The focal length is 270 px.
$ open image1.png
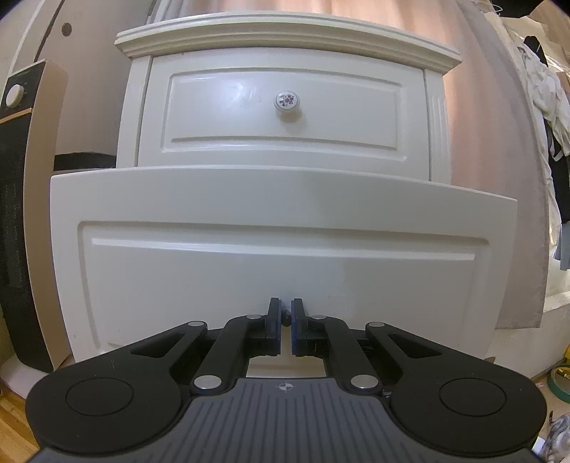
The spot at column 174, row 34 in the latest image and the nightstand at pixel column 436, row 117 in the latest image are 38.4 centimetres apart.
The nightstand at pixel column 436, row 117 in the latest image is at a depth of 30.6 centimetres.
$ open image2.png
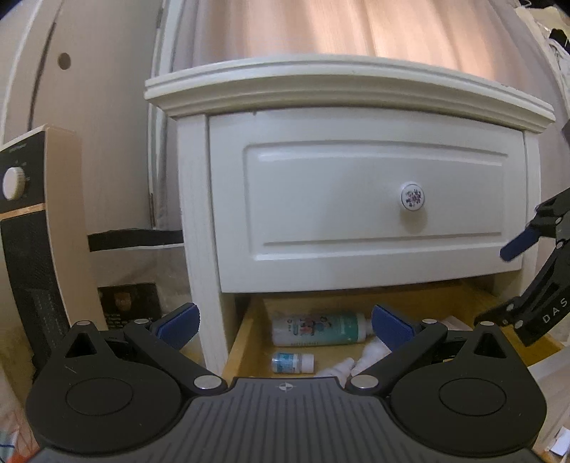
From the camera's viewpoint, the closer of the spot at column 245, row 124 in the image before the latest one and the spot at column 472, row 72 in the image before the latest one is the spot at column 245, row 124 in the image before the latest one.
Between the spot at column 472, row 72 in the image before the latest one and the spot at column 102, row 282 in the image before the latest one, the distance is 120.1 centimetres.
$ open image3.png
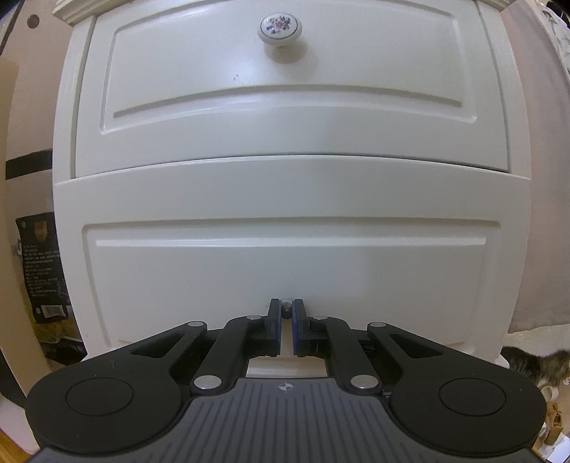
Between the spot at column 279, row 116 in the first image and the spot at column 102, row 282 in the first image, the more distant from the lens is the spot at column 279, row 116 in the first image.
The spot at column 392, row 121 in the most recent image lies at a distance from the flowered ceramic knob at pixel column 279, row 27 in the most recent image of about 10.4 centimetres.
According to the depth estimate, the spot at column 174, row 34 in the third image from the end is 25.8 centimetres from the camera.
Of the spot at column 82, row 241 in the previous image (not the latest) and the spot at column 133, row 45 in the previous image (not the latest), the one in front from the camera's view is the spot at column 82, row 241 in the previous image (not the latest).
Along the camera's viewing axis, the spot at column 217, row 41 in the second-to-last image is 64.8 centimetres out.
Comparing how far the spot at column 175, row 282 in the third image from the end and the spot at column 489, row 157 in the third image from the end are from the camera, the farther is the spot at column 489, row 157 in the third image from the end.
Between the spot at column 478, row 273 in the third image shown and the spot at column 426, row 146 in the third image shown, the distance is 10.4 centimetres.
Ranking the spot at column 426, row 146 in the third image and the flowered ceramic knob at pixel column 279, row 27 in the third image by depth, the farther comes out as the spot at column 426, row 146 in the third image.
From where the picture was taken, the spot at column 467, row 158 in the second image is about 24.1 centimetres away.
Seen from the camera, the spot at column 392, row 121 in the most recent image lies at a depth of 16.8 centimetres.
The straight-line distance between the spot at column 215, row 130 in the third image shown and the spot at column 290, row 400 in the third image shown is 17.7 centimetres.
